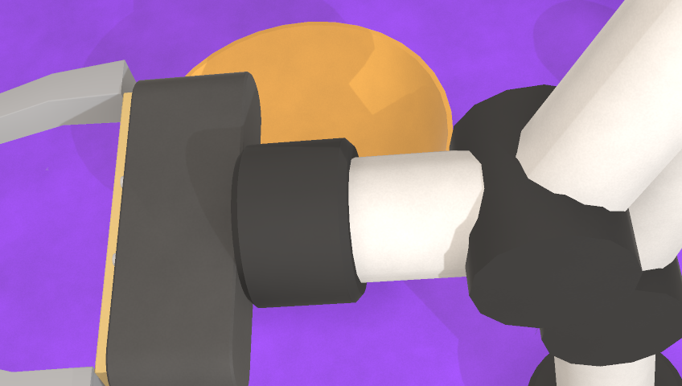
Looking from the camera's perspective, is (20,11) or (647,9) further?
(20,11)

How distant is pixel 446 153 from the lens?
534mm

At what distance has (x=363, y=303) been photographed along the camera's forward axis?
2.699ft

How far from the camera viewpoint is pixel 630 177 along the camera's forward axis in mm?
494

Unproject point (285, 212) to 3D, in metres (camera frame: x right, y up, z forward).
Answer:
(-0.020, -0.007, 0.519)

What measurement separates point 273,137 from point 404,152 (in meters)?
0.088

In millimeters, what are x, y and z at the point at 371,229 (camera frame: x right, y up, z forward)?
(11, -13, 523)

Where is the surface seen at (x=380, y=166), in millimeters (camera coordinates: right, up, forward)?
(15, 10, 532)

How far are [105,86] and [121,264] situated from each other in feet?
0.284

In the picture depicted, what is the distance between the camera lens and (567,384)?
2.235ft

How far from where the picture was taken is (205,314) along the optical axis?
0.520 meters

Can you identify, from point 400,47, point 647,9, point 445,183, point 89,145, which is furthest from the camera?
point 89,145

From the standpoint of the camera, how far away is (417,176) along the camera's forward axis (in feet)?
1.723

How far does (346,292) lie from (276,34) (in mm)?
385

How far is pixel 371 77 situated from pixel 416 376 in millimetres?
198

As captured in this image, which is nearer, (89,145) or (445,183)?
(445,183)

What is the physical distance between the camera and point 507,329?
0.798 meters

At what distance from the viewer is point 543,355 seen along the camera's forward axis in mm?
785

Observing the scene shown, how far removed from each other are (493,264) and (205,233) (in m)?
0.110

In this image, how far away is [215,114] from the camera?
563 millimetres

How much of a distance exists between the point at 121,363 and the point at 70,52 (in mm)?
495

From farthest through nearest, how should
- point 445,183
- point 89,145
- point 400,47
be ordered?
point 89,145, point 400,47, point 445,183
